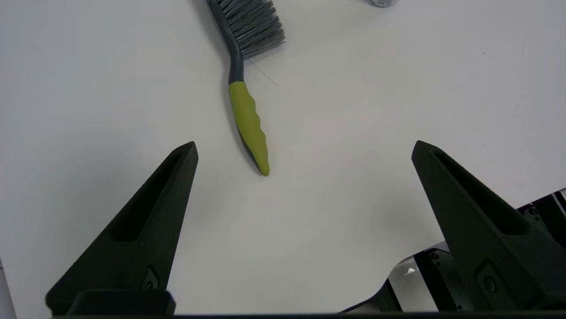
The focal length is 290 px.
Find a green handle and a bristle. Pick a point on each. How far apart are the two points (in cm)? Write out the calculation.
Green handle: at (242, 101), depth: about 33.5 cm
Bristle: at (256, 27), depth: about 34.7 cm
Gap across the image: about 9.4 cm
Depth gap = 34.7 - 33.5 = 1.2 cm
Distance = sqrt(gap across the image^2 + depth gap^2) = sqrt(9.4^2 + 1.2^2) = 9.5 cm
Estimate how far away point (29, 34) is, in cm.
38.4
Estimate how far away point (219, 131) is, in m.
0.363
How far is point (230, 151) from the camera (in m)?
0.359
